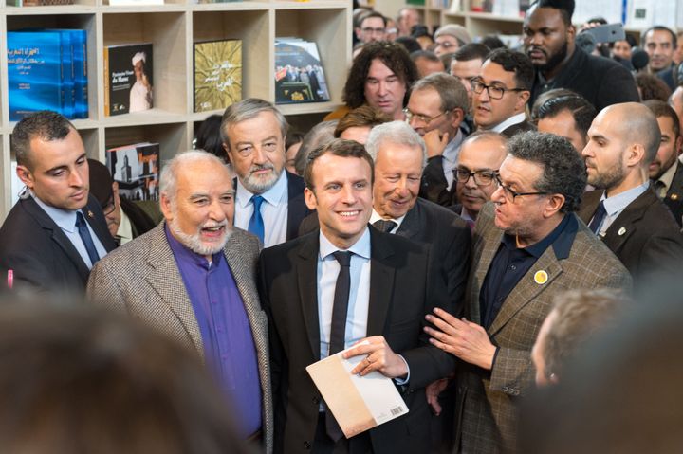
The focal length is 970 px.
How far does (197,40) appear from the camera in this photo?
5.23 m

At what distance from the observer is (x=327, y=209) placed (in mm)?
2973

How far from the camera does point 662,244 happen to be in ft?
10.6

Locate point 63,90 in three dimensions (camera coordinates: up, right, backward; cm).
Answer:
(62, -127, -443)

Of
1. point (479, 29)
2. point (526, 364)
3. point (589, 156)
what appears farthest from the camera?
point (479, 29)

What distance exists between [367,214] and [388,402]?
1.88 ft

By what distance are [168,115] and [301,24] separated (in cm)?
115

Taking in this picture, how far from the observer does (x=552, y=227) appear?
3.00 metres

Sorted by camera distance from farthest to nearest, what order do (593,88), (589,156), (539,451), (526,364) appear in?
(593,88)
(589,156)
(526,364)
(539,451)

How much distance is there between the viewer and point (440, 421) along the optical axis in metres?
3.17

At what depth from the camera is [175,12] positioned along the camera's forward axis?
477 centimetres

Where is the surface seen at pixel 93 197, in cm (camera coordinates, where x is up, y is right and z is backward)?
(11, -94, -366)

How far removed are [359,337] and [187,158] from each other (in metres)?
0.78

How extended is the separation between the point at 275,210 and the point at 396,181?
0.64 metres

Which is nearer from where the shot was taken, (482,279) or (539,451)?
(539,451)

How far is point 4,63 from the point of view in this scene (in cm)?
415

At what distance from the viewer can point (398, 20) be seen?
39.8ft

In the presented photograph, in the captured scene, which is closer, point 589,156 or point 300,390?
point 300,390

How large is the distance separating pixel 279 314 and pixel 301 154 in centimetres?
155

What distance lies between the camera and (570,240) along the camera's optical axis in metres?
2.94

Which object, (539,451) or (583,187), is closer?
(539,451)

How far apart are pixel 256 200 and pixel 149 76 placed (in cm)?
134

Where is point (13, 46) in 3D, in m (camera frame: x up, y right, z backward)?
(0.80, -1.45, -4.27)
